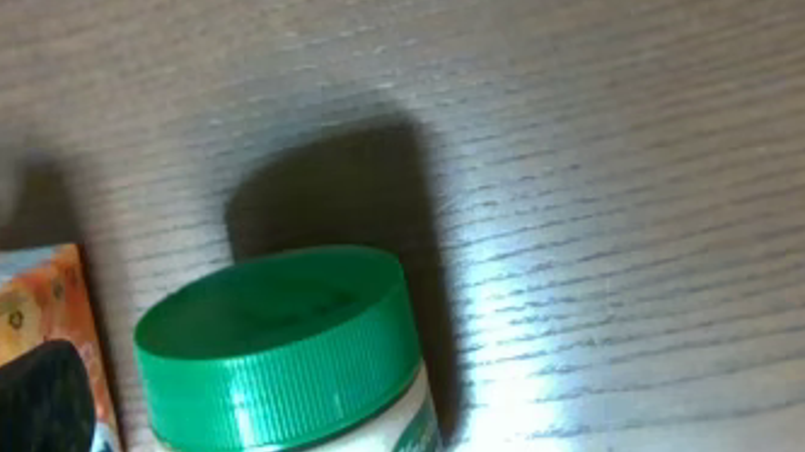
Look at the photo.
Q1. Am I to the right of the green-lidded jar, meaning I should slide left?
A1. yes

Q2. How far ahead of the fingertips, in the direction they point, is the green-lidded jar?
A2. 5.2cm

